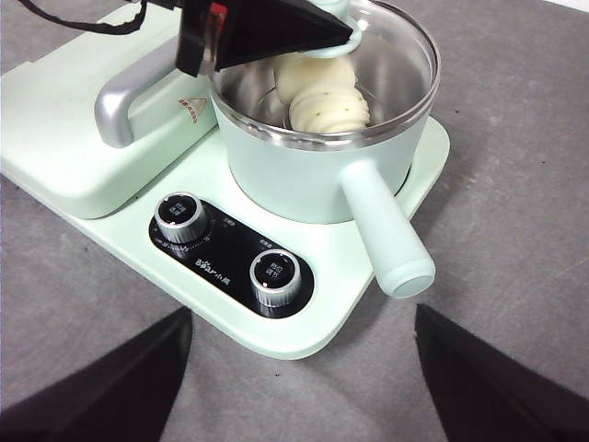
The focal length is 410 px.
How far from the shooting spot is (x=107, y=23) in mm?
406

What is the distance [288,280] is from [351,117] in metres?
0.119

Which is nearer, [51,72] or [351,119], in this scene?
[351,119]

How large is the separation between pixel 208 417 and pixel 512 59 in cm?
51.5

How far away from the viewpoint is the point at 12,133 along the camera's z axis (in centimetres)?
31.7

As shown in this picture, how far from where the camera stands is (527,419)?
7.0 cm

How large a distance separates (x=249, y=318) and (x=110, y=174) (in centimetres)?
14.3

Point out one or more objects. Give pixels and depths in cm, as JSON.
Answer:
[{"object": "smooth bun", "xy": [296, 74], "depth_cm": 31.0}]

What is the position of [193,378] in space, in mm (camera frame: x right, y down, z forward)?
(-77, 114, 298)

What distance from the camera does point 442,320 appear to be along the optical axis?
10.8 cm

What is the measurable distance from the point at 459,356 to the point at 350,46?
0.218 meters

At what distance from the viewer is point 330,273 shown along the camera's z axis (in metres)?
0.285

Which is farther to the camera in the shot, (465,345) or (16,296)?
(16,296)

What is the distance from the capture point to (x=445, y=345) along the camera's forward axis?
98 millimetres

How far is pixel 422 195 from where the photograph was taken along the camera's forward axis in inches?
12.91

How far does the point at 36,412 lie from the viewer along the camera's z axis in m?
0.071

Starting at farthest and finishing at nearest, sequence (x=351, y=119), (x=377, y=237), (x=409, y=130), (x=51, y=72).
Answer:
(x=51, y=72) > (x=351, y=119) > (x=409, y=130) > (x=377, y=237)

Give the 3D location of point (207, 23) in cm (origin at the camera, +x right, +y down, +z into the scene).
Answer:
(-5.2, -10.9, 23.2)
